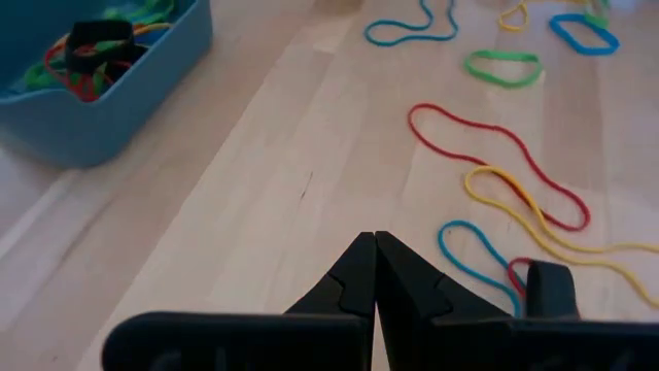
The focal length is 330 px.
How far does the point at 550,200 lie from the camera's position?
239mm

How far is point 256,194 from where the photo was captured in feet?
0.77

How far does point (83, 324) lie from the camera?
0.19 m

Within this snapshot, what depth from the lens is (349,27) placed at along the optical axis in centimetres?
33.5

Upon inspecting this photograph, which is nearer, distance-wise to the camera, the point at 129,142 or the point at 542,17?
the point at 129,142

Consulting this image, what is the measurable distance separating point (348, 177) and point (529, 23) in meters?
0.28

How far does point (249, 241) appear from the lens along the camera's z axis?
0.709ft

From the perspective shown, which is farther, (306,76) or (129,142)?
(306,76)

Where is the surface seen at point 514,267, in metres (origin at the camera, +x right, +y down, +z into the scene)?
(0.117, 0.050, 0.213)

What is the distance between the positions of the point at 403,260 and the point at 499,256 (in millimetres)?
162

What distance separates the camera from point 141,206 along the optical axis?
0.741 ft

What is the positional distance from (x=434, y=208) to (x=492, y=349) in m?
0.20

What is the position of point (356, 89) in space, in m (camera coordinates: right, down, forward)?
(0.021, -0.087, 0.291)

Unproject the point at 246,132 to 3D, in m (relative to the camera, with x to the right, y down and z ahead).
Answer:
(-0.068, -0.045, 0.262)

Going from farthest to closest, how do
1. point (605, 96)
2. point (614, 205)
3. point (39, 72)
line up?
point (605, 96)
point (39, 72)
point (614, 205)

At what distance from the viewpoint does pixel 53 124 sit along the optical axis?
19.0cm

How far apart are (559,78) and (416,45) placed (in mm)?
135

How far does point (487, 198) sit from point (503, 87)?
0.12 m

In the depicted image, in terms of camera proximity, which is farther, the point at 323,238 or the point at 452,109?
the point at 452,109

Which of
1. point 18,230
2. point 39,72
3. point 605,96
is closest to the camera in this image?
point 18,230

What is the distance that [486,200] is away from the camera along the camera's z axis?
236mm

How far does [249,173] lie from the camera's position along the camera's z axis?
242 millimetres

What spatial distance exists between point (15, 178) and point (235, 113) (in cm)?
15.9
